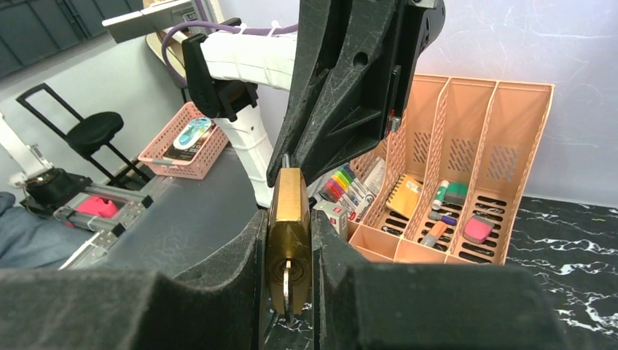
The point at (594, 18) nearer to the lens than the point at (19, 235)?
yes

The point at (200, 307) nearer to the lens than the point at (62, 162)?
yes

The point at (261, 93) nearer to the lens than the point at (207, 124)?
yes

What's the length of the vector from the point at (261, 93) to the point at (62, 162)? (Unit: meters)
It's about 1.786 m.

